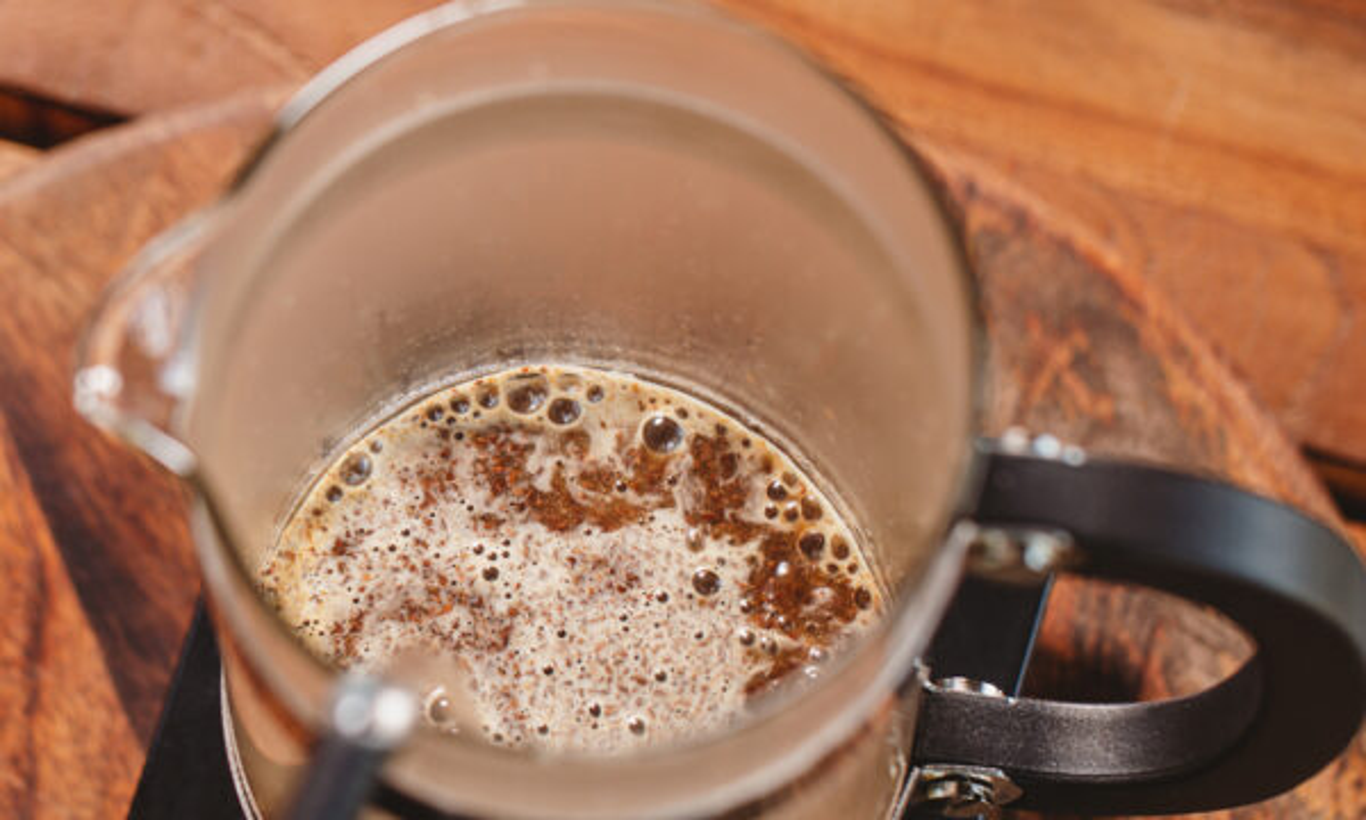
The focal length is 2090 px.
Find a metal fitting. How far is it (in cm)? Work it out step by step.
Location: (1021, 552)
Opposite edges: (968, 554), (1080, 552)
Size in the image = √((1080 − 968)² + (554 − 552)²) = 112 px
True size ≈ 1.4 cm
Depth = focal length × true size ÷ size in the image = 2090 × 1.4 ÷ 112 = 26.1 cm
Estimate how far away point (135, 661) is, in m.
0.373
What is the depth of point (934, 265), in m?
0.295
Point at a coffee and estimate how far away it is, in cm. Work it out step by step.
Location: (574, 556)
Opposite edges: (283, 534), (875, 584)
Size in the image = √((875 − 283)² + (584 − 534)²) = 594 px
True size ≈ 9.8 cm
Depth = focal length × true size ÷ size in the image = 2090 × 9.8 ÷ 594 = 34.5 cm
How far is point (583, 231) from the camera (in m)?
0.353
